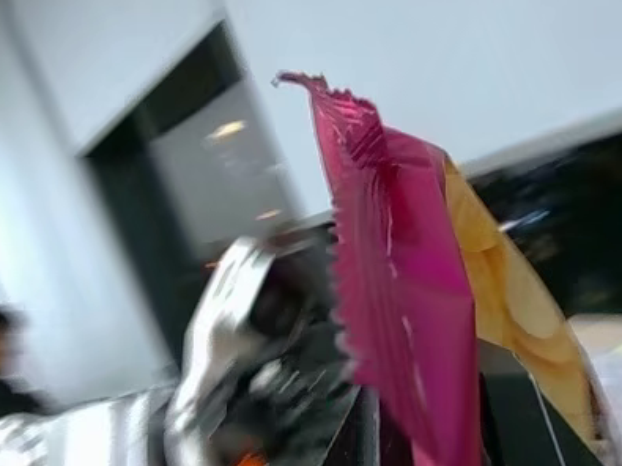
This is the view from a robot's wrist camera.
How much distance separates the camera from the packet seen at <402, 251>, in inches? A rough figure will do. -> Approx. 3 in.
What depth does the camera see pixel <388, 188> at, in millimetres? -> Approx. 85 mm.
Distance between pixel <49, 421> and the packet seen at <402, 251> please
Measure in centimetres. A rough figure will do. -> Approx. 28 cm.
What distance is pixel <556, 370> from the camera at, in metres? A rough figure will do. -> Approx. 0.12 m.
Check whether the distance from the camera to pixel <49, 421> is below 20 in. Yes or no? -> Yes.
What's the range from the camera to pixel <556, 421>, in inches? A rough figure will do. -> Approx. 3 in.
